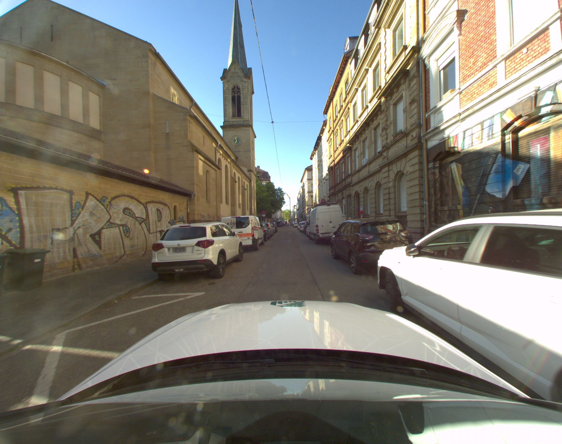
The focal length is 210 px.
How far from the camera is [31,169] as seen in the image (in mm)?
5380

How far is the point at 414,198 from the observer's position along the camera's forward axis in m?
9.21

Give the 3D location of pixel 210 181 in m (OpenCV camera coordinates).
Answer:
(-6.09, -3.19, 17.24)

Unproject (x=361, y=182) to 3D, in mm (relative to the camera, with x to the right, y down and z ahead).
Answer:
(6008, -2942, 16378)

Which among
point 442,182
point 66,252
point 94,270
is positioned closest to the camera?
point 66,252

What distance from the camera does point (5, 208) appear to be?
4852mm

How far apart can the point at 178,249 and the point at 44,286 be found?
336 cm

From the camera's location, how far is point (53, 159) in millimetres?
5888

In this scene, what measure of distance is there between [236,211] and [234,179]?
371 cm

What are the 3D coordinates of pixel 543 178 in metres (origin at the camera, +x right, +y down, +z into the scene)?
(6.25, -1.01, 5.08)

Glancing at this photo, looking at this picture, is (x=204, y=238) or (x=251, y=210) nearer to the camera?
(x=204, y=238)

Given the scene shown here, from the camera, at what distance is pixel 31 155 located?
5.41m

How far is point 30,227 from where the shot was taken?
5.32 metres

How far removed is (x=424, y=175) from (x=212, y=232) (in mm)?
8660

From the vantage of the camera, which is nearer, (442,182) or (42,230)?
(42,230)

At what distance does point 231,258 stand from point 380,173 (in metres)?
10.7

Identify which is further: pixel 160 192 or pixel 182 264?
pixel 160 192

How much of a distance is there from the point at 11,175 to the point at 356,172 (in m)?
17.9

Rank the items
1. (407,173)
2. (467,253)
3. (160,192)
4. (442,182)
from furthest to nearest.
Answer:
1. (160,192)
2. (407,173)
3. (442,182)
4. (467,253)

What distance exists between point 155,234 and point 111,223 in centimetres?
262

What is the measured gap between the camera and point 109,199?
7739mm

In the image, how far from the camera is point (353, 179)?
724 inches

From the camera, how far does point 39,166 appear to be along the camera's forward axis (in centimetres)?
555
